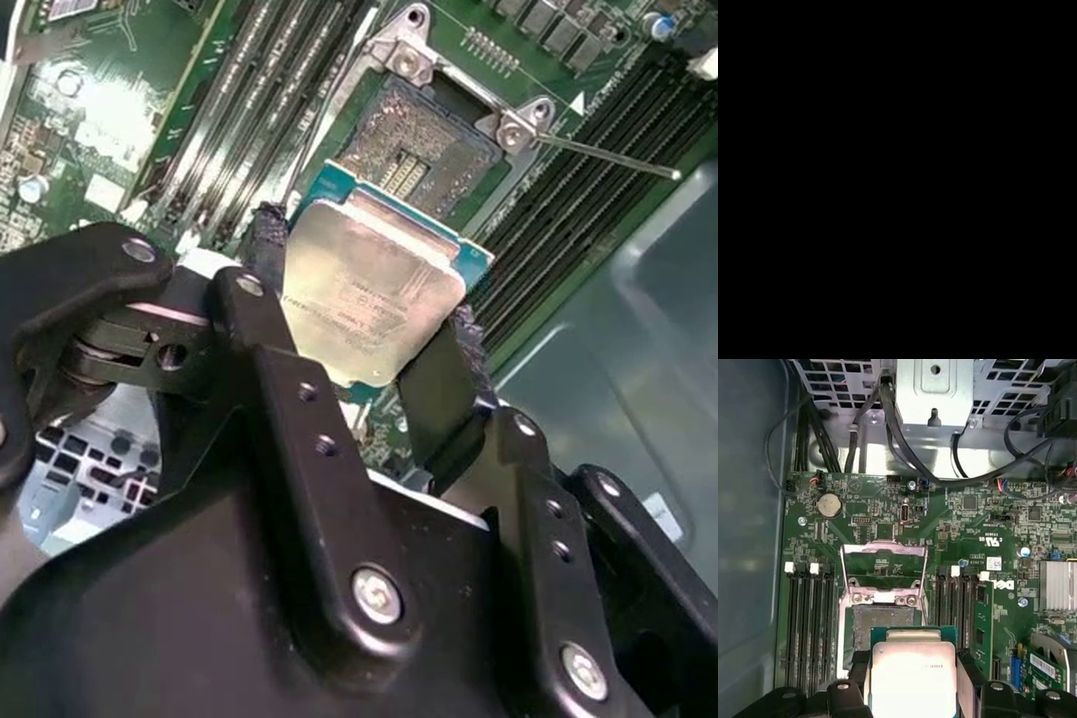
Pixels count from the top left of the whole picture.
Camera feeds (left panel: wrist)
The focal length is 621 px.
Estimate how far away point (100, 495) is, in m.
0.309
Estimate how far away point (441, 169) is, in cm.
23.1
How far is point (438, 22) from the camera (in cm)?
20.5
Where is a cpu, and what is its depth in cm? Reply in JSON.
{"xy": [360, 325], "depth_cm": 14.8}
